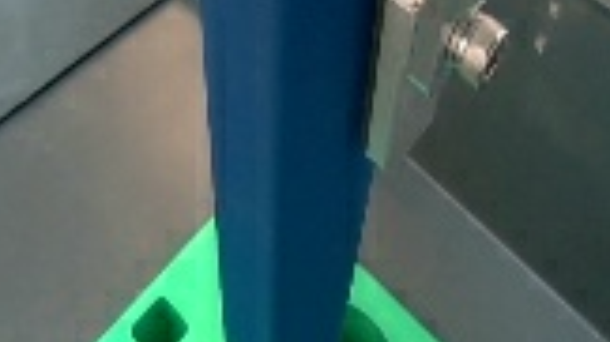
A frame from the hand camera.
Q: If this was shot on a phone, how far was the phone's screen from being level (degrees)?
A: around 38 deg
